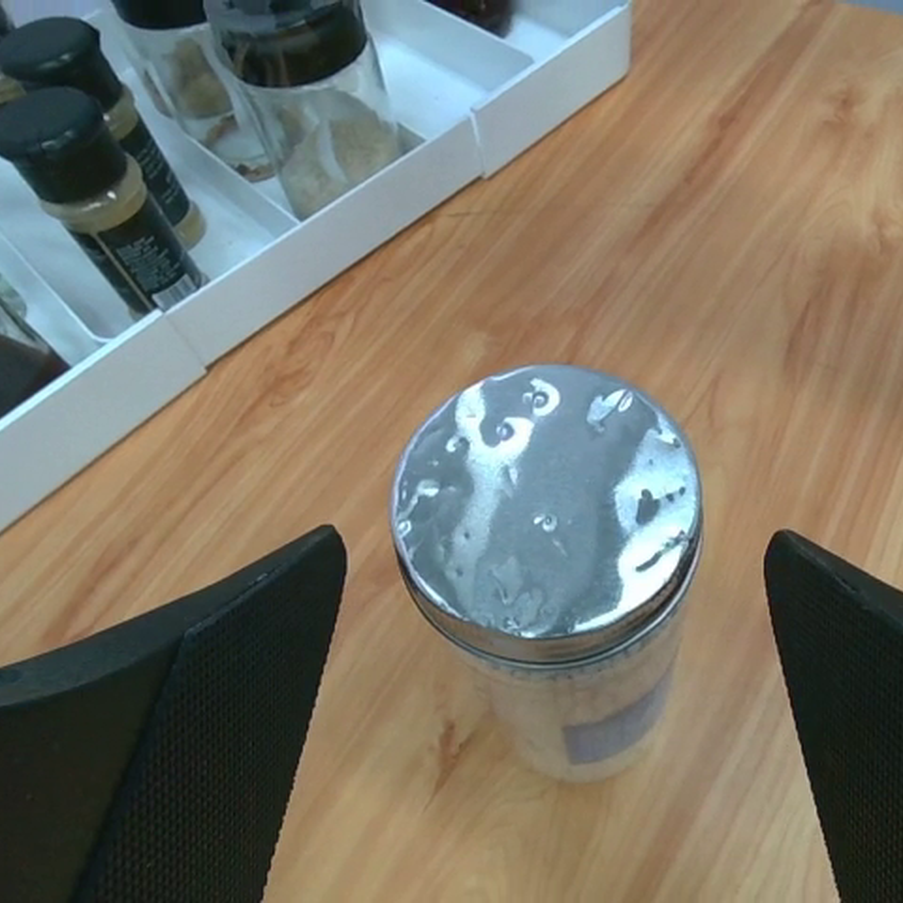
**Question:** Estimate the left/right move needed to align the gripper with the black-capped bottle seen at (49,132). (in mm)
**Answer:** 187 millimeters to the left

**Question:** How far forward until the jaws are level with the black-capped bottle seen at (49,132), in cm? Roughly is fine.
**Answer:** 18 centimeters

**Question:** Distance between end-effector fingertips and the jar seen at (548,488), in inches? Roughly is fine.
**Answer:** 1 inch

